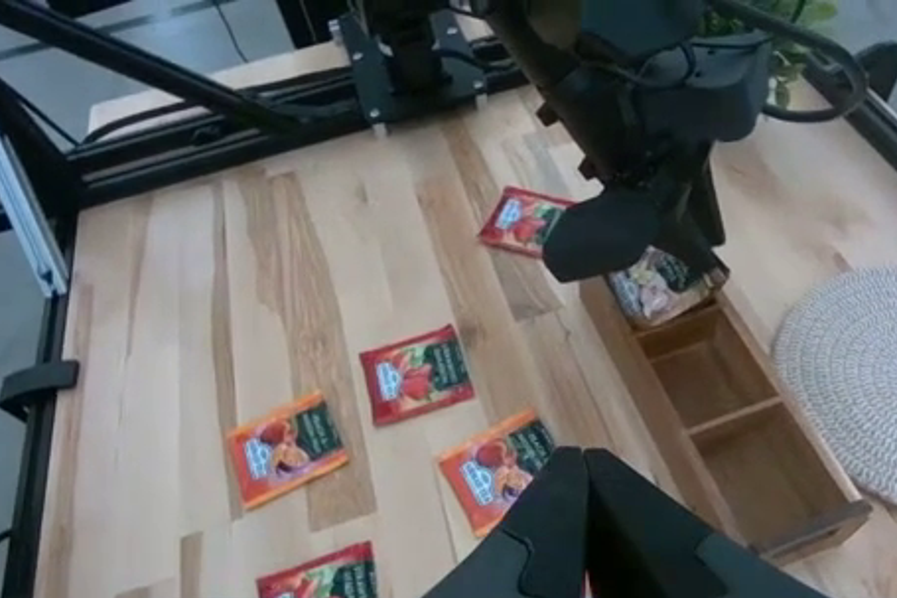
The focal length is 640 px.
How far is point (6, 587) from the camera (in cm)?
41.5
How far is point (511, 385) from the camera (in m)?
0.47
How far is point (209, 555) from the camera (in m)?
0.42
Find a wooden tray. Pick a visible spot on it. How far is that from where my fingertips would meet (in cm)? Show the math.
Where the fingertips would meet: pixel (580, 469), depth ≈ 10.9 cm
Wooden tray: pixel (761, 480), depth ≈ 40.4 cm
Ahead = object depth - fingertip depth = 40.4 - 10.9 = 29.5 cm
Right of the fingertips ≈ 14.3 cm
Down from the fingertips ≈ 5.7 cm
Total distance = sqrt(ahead^2 + right^2 + down^2) = sqrt(29.5^2 + 14.3^2 + 5.7^2) = 33.3 cm
